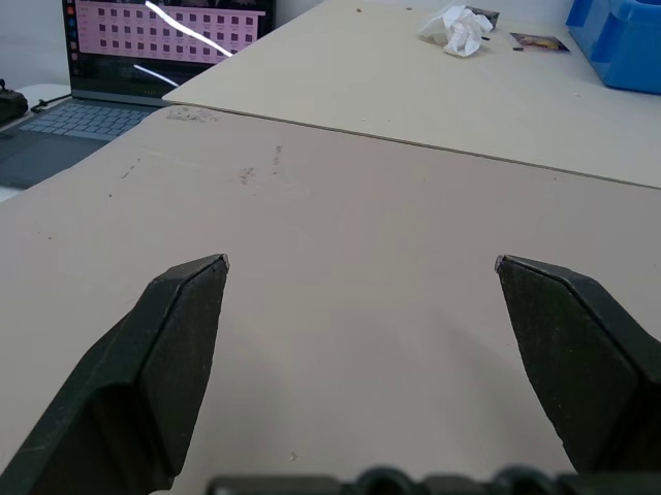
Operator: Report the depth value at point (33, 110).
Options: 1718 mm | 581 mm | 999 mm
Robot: 581 mm
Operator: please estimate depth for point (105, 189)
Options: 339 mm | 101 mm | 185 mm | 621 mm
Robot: 185 mm
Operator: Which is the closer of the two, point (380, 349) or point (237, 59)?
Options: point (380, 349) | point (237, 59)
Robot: point (380, 349)
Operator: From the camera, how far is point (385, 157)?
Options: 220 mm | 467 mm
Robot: 220 mm
